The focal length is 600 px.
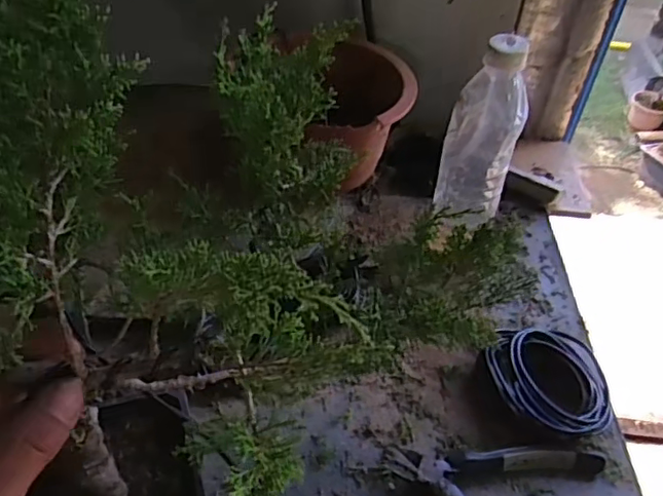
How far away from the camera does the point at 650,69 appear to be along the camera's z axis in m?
2.587

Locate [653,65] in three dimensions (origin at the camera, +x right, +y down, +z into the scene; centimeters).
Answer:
(127.4, -71.3, 255.0)

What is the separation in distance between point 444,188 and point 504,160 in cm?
5.5

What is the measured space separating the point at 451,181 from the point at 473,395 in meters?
0.188

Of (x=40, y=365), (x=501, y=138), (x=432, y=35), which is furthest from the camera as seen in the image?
(x=432, y=35)

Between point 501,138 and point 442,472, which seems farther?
point 501,138

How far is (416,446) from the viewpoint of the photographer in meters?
0.453

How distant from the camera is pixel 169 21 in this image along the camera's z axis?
2.637 feet

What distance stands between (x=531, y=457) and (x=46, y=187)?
0.372 m

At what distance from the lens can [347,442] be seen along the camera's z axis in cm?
45.2

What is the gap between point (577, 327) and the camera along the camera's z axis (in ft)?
1.814

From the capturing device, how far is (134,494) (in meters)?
0.347

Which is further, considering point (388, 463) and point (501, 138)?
point (501, 138)

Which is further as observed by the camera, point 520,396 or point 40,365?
point 520,396

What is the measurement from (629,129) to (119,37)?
2.260 metres

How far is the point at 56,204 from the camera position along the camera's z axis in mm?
236

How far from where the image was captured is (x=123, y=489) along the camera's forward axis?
0.346m

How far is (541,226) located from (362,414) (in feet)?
1.034

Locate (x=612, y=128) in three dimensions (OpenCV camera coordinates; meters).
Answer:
(1.103, -0.458, 2.499)

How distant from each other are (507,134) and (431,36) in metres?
0.290

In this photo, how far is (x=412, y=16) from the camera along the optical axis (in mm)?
739

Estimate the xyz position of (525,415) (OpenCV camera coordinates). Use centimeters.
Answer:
(14.6, 12.7, 45.1)

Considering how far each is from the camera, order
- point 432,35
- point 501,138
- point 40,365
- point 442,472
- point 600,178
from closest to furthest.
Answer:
point 40,365 → point 442,472 → point 501,138 → point 432,35 → point 600,178
